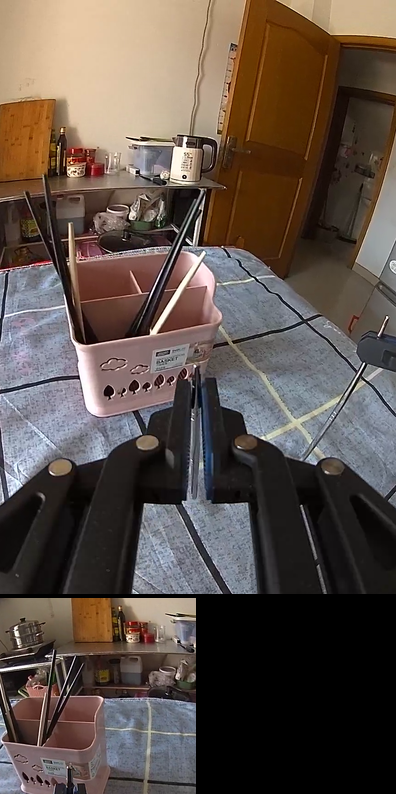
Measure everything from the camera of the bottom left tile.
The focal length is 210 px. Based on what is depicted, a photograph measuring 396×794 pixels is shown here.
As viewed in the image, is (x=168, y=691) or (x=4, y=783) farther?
(x=168, y=691)

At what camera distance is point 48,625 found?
1.67 meters

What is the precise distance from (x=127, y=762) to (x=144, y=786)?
0.218 ft

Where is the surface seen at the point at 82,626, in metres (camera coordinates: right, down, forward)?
(-0.108, -0.533, 1.569)

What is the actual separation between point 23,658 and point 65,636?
46.1 cm

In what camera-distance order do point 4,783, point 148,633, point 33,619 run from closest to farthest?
point 4,783 < point 148,633 < point 33,619

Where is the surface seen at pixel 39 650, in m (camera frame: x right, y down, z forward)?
(-0.382, -0.320, 1.388)

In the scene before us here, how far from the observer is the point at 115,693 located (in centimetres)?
169.5

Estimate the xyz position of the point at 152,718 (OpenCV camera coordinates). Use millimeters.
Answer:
(136, 53, 512)

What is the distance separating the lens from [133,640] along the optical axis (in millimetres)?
1431

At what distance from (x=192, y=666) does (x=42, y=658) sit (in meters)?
1.04

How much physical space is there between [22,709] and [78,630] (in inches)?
52.93

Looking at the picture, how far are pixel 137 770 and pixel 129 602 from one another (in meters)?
1.41

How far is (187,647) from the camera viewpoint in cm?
113.1

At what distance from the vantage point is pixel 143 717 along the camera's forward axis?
52.4 cm

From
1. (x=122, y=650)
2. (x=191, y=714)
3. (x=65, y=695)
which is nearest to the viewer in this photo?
(x=65, y=695)

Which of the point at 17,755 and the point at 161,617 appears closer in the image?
the point at 17,755

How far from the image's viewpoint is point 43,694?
138.0 cm

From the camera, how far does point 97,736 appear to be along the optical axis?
281 mm

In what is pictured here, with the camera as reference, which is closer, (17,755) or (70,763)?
(70,763)

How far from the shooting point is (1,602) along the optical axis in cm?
163.5

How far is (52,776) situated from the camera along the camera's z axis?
29.2 cm

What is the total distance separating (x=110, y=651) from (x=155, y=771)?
0.97 metres
